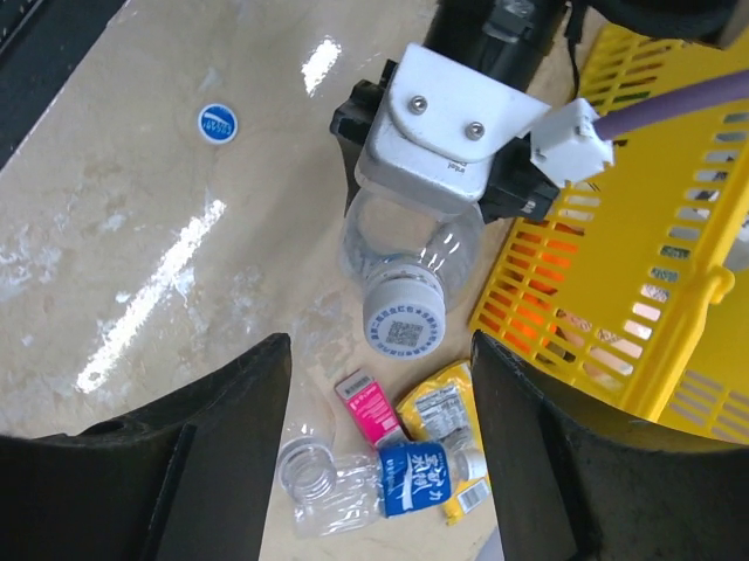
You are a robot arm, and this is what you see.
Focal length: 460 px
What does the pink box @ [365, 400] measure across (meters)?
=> Roughly 0.038 meters.
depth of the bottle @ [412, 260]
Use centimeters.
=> Roughly 17.7 centimeters.
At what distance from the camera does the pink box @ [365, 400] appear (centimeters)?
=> Roughly 45.7 centimeters.
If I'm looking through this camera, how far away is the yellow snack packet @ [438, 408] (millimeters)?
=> Roughly 509 millimeters.
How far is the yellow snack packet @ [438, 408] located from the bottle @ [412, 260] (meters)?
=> Roughly 0.366 meters.
